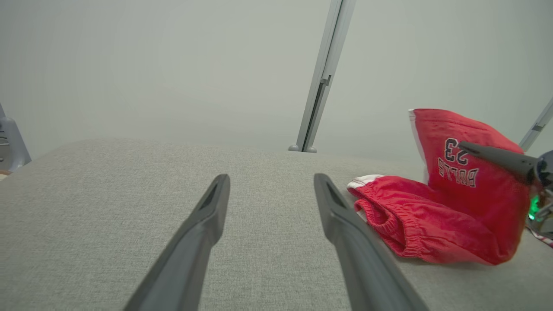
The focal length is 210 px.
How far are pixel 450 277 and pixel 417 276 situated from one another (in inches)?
1.75

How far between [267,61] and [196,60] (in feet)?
0.713

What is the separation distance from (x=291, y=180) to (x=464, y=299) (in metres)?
0.253

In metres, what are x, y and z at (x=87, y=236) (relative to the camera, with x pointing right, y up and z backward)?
(-0.191, -0.072, -0.211)

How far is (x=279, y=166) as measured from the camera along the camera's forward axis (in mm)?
393

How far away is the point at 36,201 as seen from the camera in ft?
0.796

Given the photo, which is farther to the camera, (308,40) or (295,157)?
(308,40)

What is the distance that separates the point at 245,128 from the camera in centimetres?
77.5

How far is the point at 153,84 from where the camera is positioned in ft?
2.184

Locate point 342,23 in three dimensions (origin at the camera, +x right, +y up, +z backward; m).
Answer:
(0.208, 0.435, -0.635)

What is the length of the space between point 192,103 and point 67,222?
1.838 feet

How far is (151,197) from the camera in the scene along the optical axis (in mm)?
270

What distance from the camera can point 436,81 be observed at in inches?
29.58

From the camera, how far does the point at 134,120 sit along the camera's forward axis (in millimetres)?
715

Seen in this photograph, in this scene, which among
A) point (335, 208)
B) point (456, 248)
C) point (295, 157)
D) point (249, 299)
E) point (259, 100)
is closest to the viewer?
point (335, 208)

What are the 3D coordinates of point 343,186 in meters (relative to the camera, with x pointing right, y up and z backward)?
(0.115, -0.035, -0.355)

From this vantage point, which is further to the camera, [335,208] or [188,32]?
[188,32]

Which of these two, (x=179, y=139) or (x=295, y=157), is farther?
(x=179, y=139)

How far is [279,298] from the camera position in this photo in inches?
7.40

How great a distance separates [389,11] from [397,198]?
0.646m

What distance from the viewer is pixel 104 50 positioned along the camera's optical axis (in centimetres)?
60.2

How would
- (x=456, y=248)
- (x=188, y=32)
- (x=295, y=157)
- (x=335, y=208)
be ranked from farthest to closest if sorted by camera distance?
(x=188, y=32), (x=295, y=157), (x=456, y=248), (x=335, y=208)

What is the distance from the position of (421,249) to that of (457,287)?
5.9 centimetres
